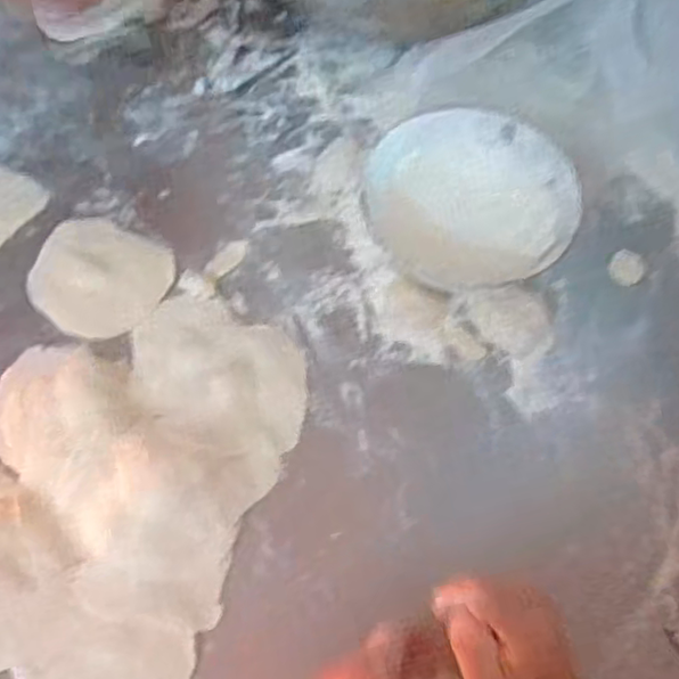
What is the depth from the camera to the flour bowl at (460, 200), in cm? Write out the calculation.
Edge pixels: (363, 200), (582, 200)
Actual span across the line of sight ~ 18.5 cm
Span in the image = 582 - 363 = 219 px
Focal length ~ 740 px
Distance = focal length * actual span / span in the image = 740 * 18.5 / 219 = 62.5 cm
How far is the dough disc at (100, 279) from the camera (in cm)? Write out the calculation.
Edge pixels: (27, 278), (176, 278)
Actual span across the line of sight ~ 12.3 cm
Span in the image = 176 - 27 = 149 px
Distance = focal length * actual span / span in the image = 740 * 12.3 / 149 = 61.1 cm
